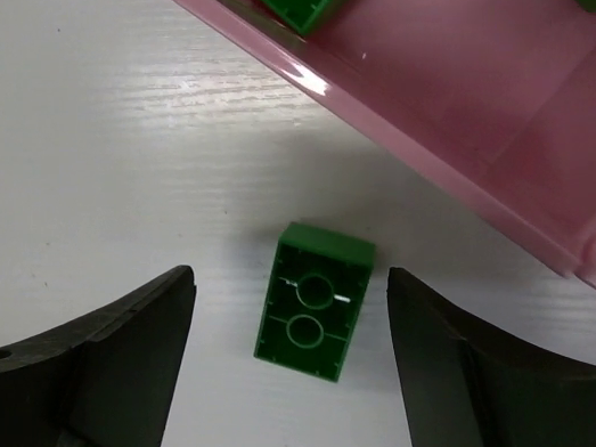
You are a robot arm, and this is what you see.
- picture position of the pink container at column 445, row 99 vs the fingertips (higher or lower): higher
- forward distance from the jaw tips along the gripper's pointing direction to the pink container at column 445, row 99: 1.5 inches
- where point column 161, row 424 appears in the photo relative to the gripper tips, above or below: below
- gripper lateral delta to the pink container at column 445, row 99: right 1.9 inches
